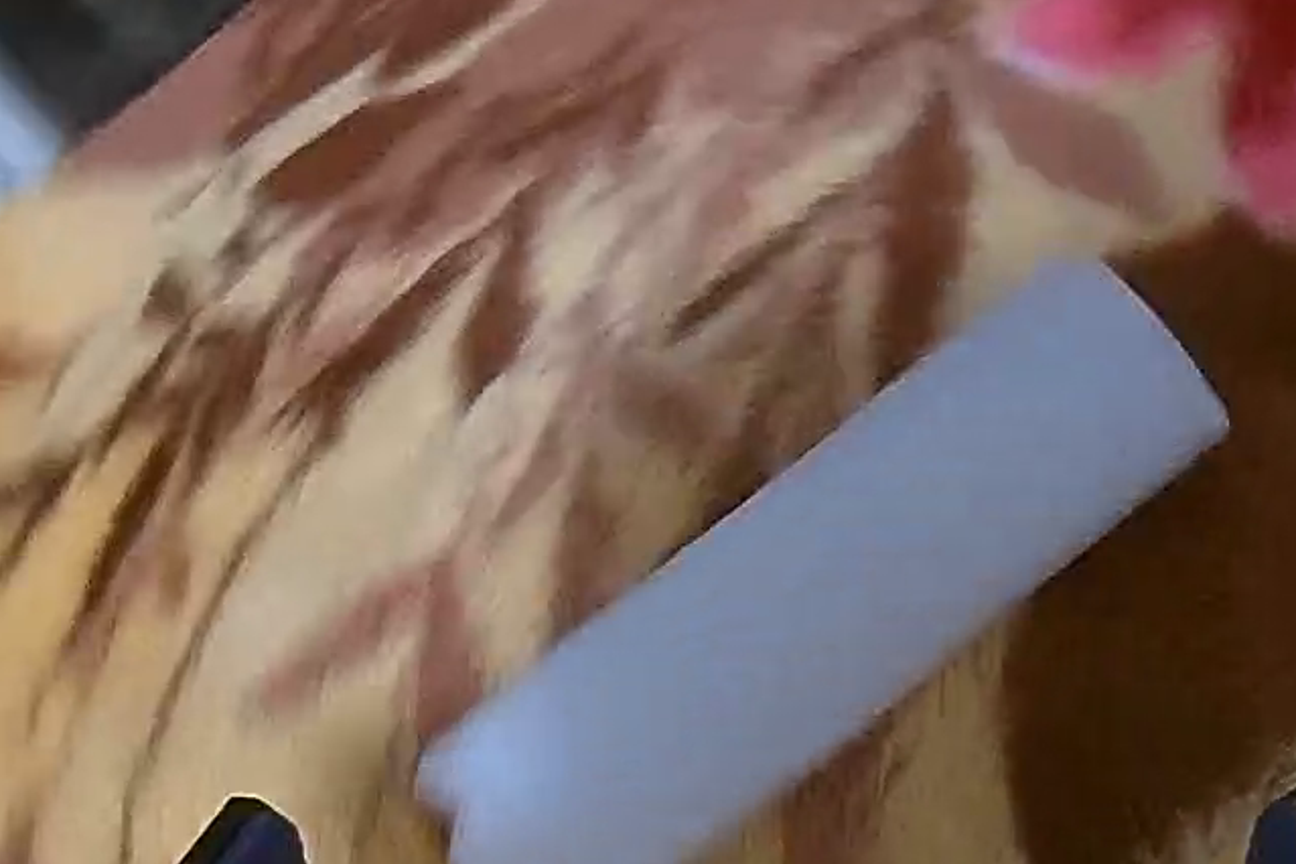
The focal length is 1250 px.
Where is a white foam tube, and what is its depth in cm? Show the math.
Location: (668, 721)
Opposite edges: (736, 510), (891, 706)
Span in pixels = √((891 - 736)² + (706 - 510)²) = 250 px
True span ≈ 3.2 cm
Distance from the camera = focal length · true span / span in pixels = 1250 · 3.2 / 250 = 16.0 cm
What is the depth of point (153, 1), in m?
0.51
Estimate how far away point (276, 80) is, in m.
0.39
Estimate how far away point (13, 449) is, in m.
0.34
